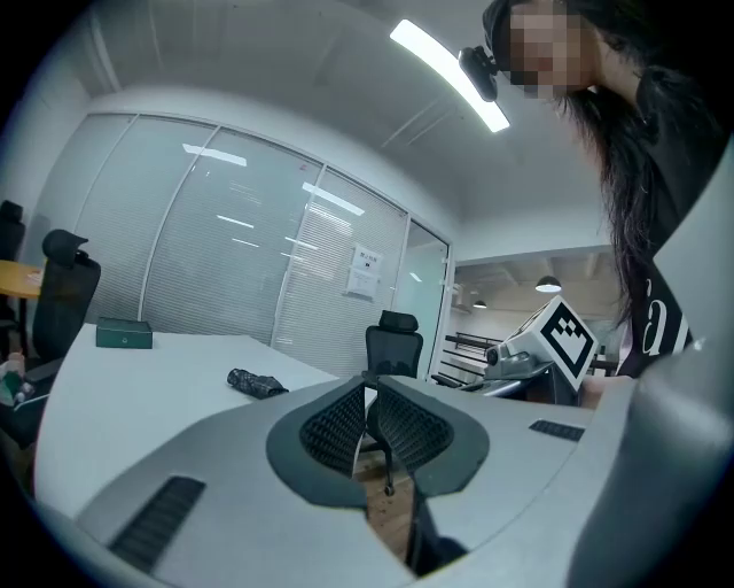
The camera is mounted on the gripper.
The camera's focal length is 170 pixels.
Input: From the viewpoint of this shot, is point <467, 287> under 5.1 metres away?
A. No B. Yes
Output: B. Yes
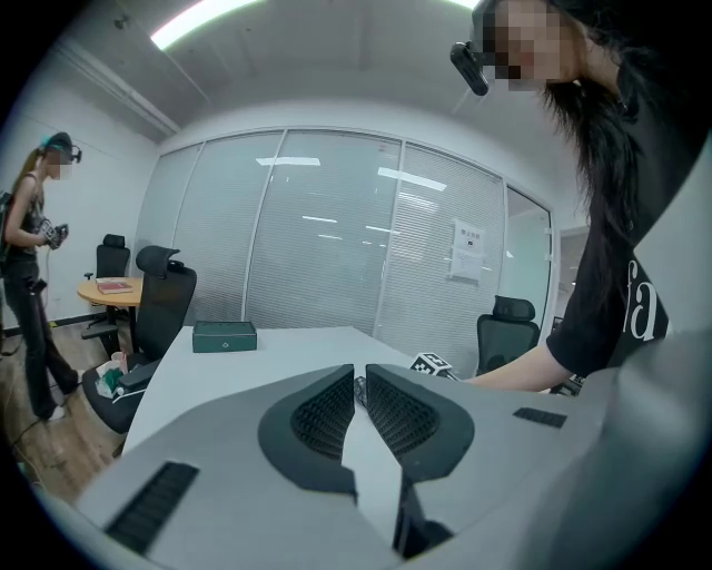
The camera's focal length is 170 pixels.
Input: From the viewpoint of this shot, is point <395, 266> under 2 metres away?
A. Yes B. No
Output: A. Yes
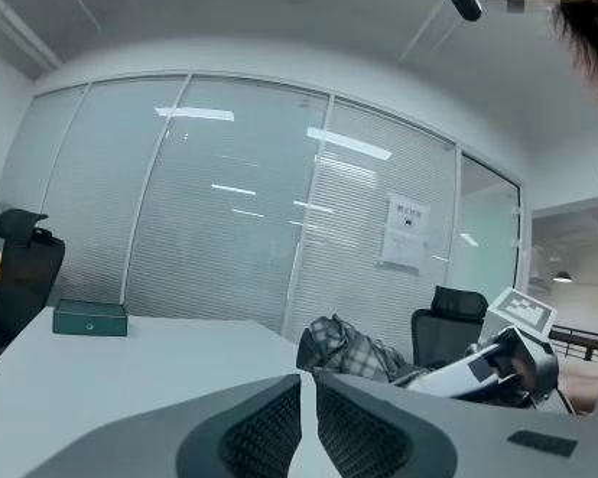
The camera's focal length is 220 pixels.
Input: From the viewpoint of this shot, is point <218, 123> under 0.62 metres away?
A. Yes B. No
Output: B. No
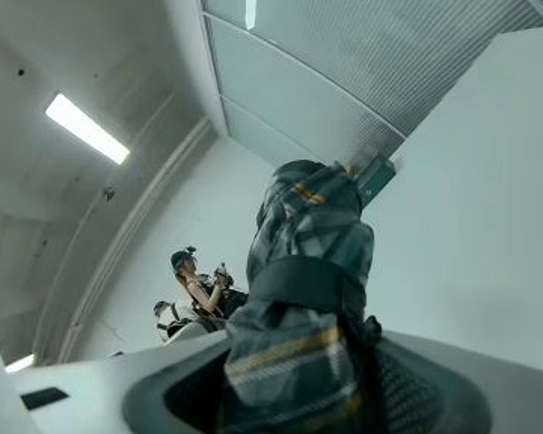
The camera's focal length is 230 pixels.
Input: From the viewpoint of this shot, is point <113, 208> under 1.6 metres away?
A. No B. Yes
Output: A. No
